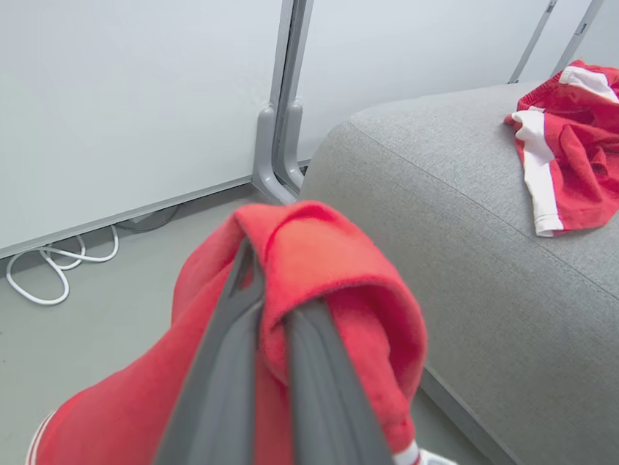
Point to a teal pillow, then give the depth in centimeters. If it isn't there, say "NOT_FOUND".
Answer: NOT_FOUND
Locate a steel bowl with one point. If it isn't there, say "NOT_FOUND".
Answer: NOT_FOUND
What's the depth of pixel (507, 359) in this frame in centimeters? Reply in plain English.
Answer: The distance from the camera to pixel (507, 359) comes out to 38.7 centimeters.
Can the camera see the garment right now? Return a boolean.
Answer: true
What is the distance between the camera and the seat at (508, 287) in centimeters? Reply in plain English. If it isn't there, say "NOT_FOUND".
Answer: The z-distance from the camera to the seat at (508, 287) is 37.4 centimeters.
